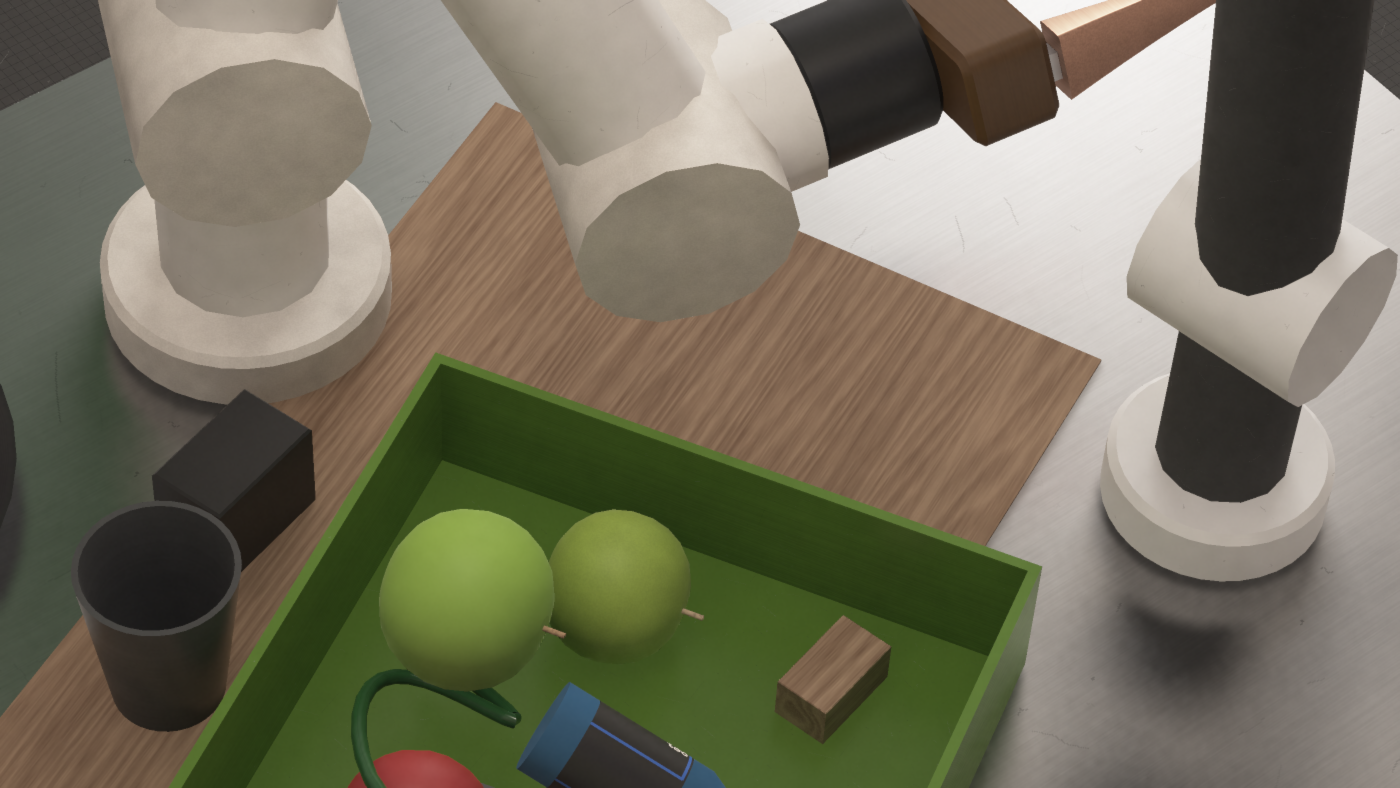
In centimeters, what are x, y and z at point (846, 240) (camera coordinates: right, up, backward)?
(7.4, 7.7, -200.9)

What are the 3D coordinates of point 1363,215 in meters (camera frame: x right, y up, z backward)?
(0.339, 0.091, -2.034)

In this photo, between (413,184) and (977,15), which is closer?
(977,15)

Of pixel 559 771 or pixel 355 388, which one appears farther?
pixel 355 388

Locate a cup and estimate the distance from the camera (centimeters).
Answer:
(155, 591), 180.6 centimeters

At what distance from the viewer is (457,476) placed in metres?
1.896

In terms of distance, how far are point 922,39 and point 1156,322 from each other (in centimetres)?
21.1

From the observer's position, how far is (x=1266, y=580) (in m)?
1.882

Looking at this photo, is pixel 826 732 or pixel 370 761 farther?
pixel 826 732

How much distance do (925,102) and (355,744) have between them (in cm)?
42.8

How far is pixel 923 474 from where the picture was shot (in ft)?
6.274

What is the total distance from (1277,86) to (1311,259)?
0.129 m

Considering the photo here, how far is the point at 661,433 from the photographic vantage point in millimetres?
1825

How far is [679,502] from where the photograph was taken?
1851 millimetres

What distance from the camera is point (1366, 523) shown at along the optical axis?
190.6 centimetres

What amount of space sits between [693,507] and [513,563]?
0.149m

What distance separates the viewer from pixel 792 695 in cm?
179.7

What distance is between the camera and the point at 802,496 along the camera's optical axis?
1810mm
